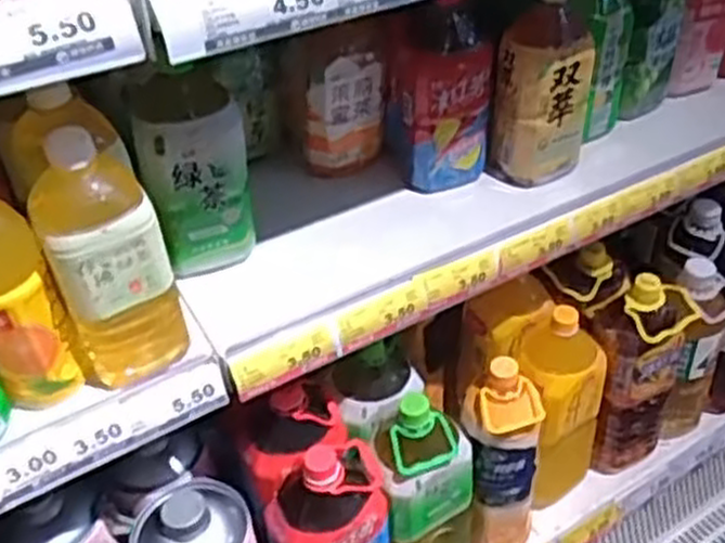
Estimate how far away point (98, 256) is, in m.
0.59
